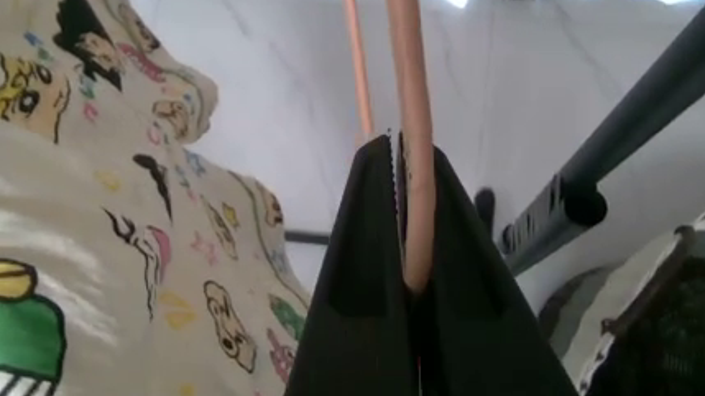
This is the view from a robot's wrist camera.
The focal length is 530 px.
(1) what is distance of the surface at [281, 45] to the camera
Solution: 120.3 cm
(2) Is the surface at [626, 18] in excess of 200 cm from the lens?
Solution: nope
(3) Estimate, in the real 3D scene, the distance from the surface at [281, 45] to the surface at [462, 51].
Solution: 40.9 cm
